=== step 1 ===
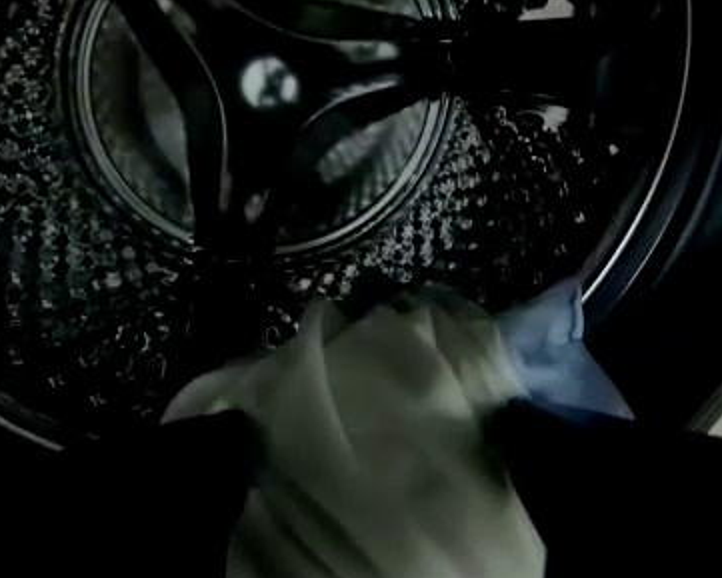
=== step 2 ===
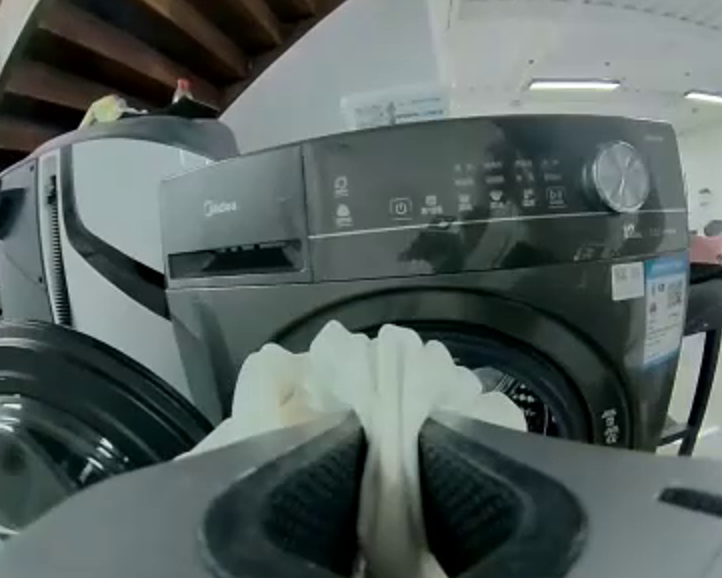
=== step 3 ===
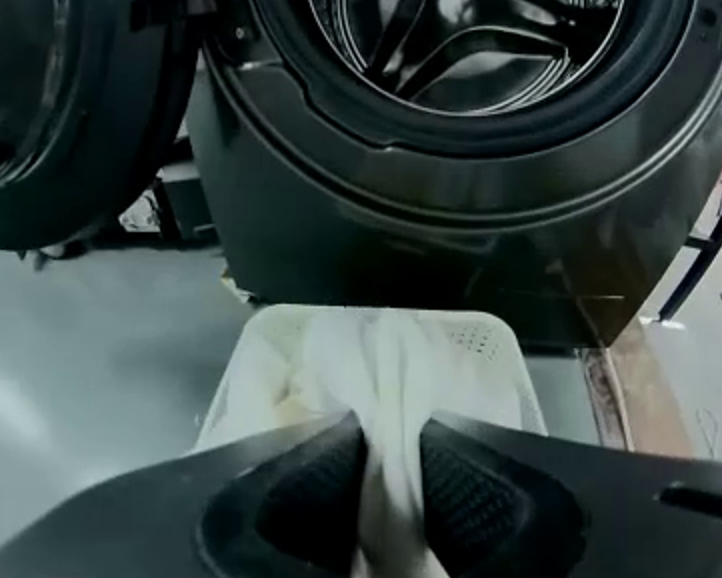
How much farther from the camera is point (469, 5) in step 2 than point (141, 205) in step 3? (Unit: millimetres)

1194 millimeters

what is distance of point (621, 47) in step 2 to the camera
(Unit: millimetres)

1835 millimeters

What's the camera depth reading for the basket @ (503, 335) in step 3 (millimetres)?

244 millimeters

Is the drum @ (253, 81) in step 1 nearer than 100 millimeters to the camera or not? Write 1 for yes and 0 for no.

0

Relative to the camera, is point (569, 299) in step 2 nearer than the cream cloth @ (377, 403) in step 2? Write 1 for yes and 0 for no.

0

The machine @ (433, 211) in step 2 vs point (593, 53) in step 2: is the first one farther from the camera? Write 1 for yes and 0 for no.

0

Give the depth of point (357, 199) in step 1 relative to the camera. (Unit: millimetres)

445 millimeters

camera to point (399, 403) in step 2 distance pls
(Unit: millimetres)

104 millimeters

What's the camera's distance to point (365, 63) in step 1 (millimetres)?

318 millimeters

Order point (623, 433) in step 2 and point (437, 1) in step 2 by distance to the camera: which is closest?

point (623, 433) in step 2

